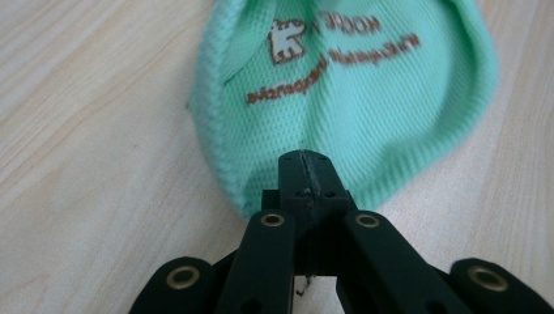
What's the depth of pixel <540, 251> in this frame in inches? Approx. 4.6in.
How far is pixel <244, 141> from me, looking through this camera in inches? Approx. 3.9in.
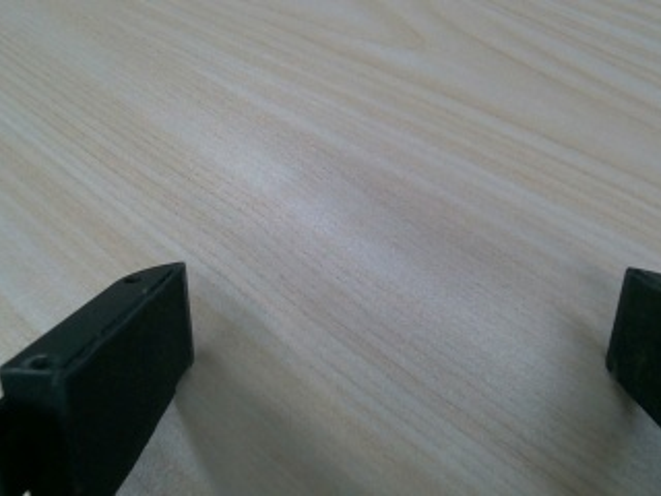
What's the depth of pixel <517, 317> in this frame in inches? Approx. 4.0in.
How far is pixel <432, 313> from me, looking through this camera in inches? Approx. 4.0in.
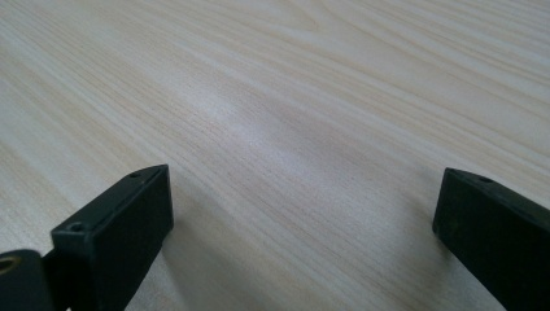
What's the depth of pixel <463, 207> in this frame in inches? Approx. 2.9in.
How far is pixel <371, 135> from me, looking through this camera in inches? Approx. 4.5in.
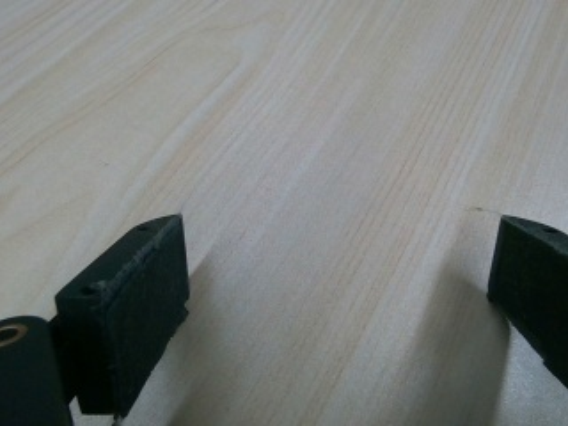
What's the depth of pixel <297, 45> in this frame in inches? Approx. 5.9in.
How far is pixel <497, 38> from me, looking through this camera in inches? Approx. 5.8in.
